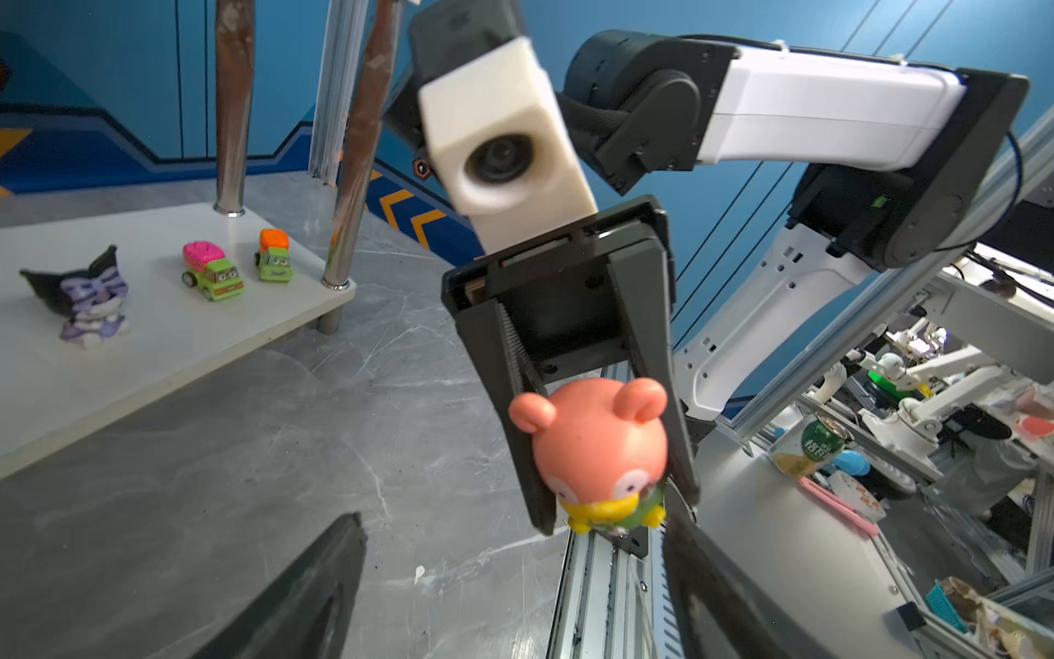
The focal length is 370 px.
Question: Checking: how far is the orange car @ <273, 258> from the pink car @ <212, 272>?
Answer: 58 millimetres

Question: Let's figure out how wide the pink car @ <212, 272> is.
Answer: 43 millimetres

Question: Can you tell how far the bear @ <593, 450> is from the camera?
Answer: 102 millimetres

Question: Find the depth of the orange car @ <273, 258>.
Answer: 376 millimetres

